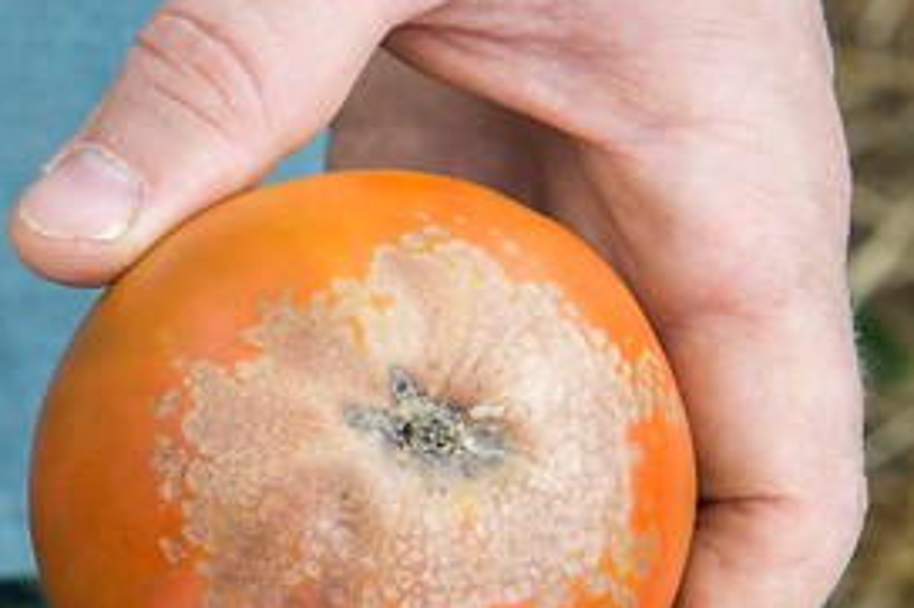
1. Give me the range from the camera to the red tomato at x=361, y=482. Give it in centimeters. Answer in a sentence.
It's 46.4 centimetres away.
